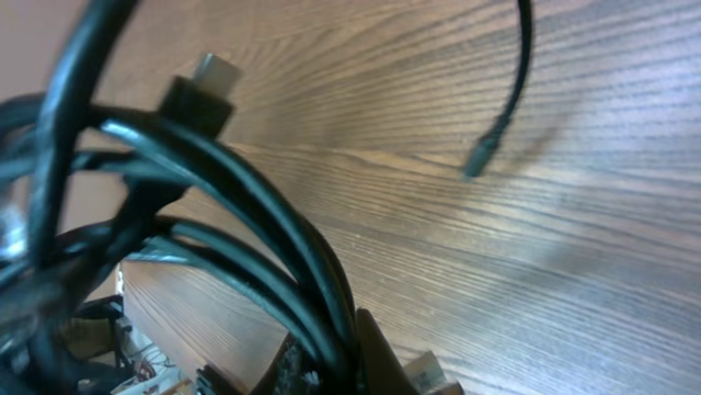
Of the point at (288, 59) and the point at (508, 167), the one with the larger depth is the point at (288, 59).
The range from the camera to the point at (624, 115) is 210mm.
From where the picture was taken, the point at (429, 131) is about 294mm away.
The scene depth at the point at (482, 260) is 273mm.
Of the two, the point at (624, 353) and the point at (462, 292), the one nearest the camera is the point at (624, 353).
